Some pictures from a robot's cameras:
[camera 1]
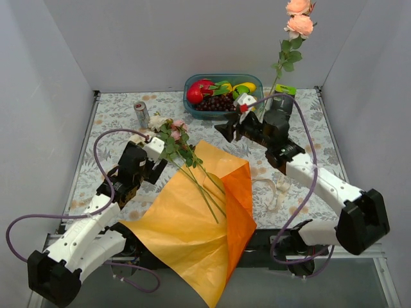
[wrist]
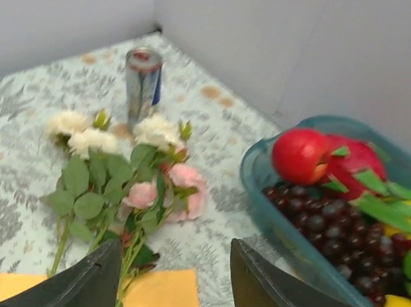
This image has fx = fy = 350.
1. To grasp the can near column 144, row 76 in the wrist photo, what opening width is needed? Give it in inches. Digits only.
2.0
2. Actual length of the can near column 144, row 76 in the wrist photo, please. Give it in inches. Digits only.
3.9
